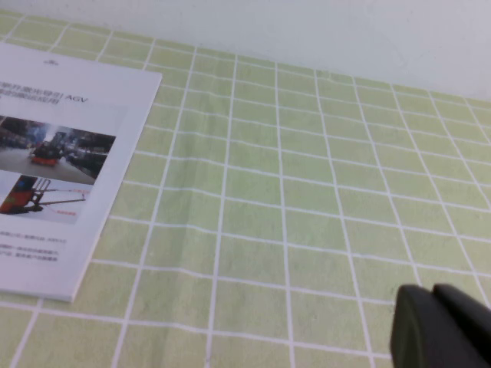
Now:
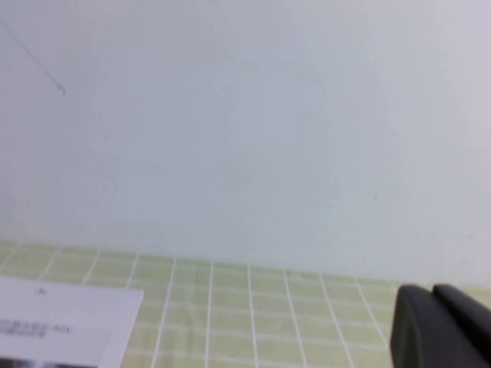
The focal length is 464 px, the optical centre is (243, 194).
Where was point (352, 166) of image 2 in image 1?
out of view
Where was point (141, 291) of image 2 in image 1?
[159, 74]
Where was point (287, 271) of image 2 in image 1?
[317, 72]
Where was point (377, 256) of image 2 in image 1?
[419, 61]
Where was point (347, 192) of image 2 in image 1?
out of view
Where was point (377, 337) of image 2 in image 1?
[408, 140]
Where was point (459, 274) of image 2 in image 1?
out of view
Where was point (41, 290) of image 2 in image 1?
[51, 61]
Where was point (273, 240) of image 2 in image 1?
[306, 33]
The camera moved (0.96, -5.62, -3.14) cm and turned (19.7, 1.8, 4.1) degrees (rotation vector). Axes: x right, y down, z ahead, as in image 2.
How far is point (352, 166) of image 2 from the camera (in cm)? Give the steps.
In image 1: out of view, so can't triangulate
Depth ≈ 56.0 cm
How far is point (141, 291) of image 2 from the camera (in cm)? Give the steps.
In image 1: (159, 74)
Lens distortion: small
Corrected for the turn = (159, 74) rotated by (-19.7, -1.8, -4.1) degrees = (144, 243)
Disparity in y = 243 − 291 = -48 px
Pixels from centre = 243 − 194 = 49 px
Depth = (focal length × move down − pixels from centre × move ahead) / disparity = (464 × (-5.62) − 49 × (-3.14)) / (-48) = (-2607.68 − (-153.86)) / (-48) = -2453.82 / (-48) = 51.1 cm
